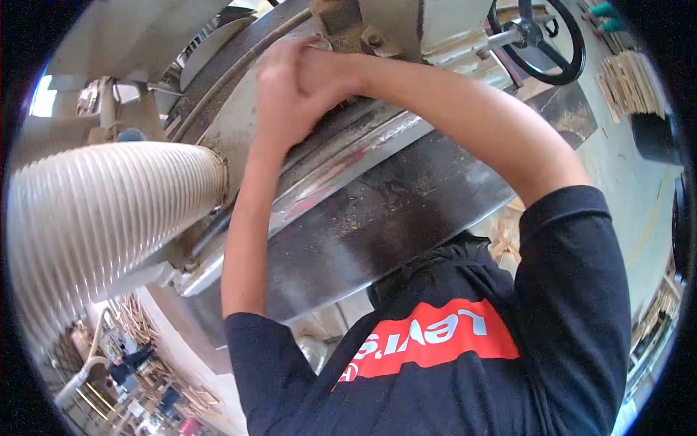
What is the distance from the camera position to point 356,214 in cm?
50.9

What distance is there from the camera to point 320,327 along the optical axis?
64.63 inches

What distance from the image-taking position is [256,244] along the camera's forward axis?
0.885ft

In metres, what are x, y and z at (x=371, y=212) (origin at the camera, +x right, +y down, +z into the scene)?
(0.052, -0.037, 0.504)

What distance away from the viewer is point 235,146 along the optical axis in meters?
0.317

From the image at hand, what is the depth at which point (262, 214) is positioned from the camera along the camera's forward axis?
0.882 feet

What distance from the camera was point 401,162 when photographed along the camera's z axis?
464 millimetres

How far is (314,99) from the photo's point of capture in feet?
0.693

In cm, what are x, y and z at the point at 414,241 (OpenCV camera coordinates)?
(15.4, 3.0, 50.5)

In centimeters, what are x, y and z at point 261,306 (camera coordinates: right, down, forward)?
(-12.1, 10.9, 28.4)

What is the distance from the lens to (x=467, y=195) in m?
0.453

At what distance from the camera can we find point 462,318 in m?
0.193

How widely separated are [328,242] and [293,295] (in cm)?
19.3

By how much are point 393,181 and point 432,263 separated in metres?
0.194
